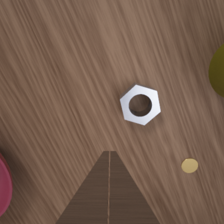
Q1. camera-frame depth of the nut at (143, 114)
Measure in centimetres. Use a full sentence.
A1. Seen from the camera, the nut at (143, 114) lies at a depth of 21cm.

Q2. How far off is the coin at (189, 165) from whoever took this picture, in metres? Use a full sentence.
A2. The coin at (189, 165) sits 0.24m from the camera.

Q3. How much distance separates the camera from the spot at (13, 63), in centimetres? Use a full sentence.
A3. Relative to the camera, the spot at (13, 63) sits at a depth of 21cm.

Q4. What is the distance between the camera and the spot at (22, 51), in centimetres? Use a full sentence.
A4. Relative to the camera, the spot at (22, 51) sits at a depth of 21cm.

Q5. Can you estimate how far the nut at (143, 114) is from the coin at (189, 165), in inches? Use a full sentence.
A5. The 3D distance between the coin at (189, 165) and the nut at (143, 114) comes to 4in.

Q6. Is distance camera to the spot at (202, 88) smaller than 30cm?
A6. Yes.

